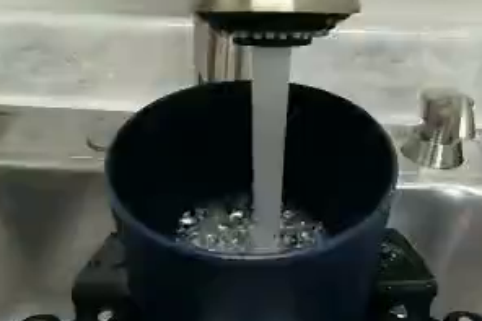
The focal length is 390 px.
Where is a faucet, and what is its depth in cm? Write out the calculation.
Position in the image: (446, 109)
Edges: (429, 166), (456, 91)
Size in pixels = √((456 - 429)² + (166 - 91)²) = 80 px
True size ≈ 6.7 cm
Distance from the camera = focal length · true size / size in pixels = 390 · 6.7 / 80 = 32.7 cm
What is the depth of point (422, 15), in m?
0.401
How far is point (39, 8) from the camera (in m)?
0.423
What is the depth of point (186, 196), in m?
0.142
